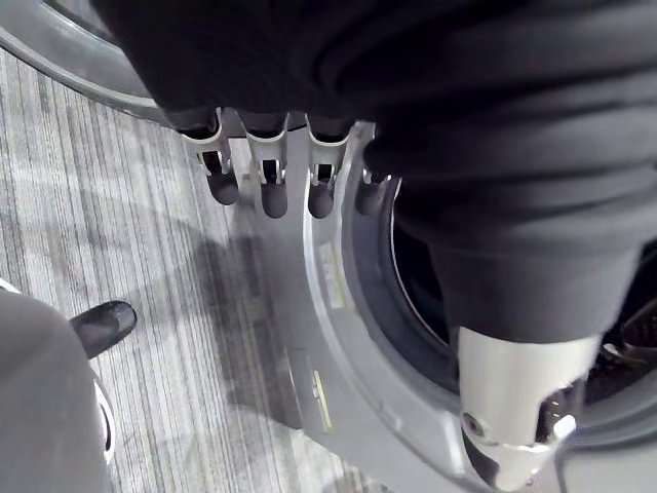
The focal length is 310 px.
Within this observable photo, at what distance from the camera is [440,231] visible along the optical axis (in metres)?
0.060

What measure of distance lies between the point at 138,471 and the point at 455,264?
623mm

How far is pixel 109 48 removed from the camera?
0.288 metres

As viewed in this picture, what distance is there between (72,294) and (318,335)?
1.255ft

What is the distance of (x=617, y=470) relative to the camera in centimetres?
18.5

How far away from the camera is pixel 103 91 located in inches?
12.21

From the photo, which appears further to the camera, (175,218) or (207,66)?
(175,218)

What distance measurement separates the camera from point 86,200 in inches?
19.77

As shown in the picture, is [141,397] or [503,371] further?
[141,397]

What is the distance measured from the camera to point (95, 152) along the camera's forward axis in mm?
519

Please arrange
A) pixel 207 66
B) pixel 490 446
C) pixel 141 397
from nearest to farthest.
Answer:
pixel 207 66
pixel 490 446
pixel 141 397

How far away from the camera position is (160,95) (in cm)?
7.5

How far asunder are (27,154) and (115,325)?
11.69 inches

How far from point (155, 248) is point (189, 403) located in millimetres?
270

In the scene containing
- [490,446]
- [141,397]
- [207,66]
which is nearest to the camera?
[207,66]

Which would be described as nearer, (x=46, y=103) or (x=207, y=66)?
(x=207, y=66)

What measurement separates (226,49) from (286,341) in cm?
59.8

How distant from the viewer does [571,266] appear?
5.3 centimetres

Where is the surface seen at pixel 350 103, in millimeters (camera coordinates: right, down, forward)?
(3, -32, 65)

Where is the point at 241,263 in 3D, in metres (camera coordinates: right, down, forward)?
(-0.185, 0.013, 0.603)

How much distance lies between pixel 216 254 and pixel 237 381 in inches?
9.33

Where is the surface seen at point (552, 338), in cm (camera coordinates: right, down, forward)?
(4.3, 1.6, 6.2)

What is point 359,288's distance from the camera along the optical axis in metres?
0.396
